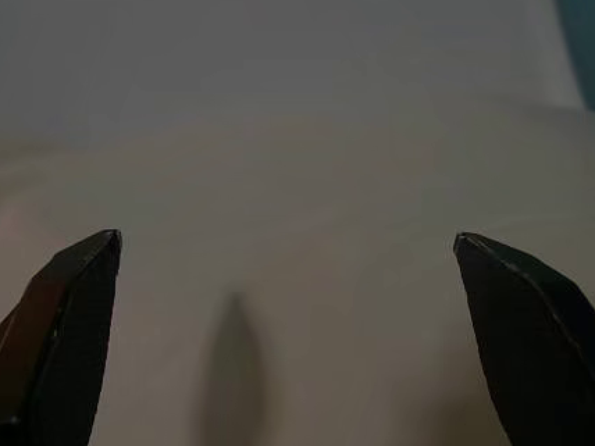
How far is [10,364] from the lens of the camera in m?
0.072

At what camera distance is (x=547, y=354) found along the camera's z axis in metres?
0.087

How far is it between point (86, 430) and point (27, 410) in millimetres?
21

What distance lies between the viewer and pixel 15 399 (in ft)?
0.222

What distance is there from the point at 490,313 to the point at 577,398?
2.3 centimetres

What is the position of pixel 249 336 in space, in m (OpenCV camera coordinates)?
(-0.014, 0.031, 0.159)

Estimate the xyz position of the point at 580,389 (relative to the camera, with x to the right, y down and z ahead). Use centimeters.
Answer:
(3.7, 2.2, 8.0)

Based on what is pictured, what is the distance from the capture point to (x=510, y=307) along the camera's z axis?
0.094m

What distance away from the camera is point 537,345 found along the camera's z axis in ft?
0.292

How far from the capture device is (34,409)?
6.8 cm

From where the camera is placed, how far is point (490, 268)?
10.2 centimetres

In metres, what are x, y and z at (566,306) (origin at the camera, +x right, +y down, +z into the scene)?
(0.038, 0.012, 0.086)

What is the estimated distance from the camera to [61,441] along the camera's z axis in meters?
0.076

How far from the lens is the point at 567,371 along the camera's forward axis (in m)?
0.082
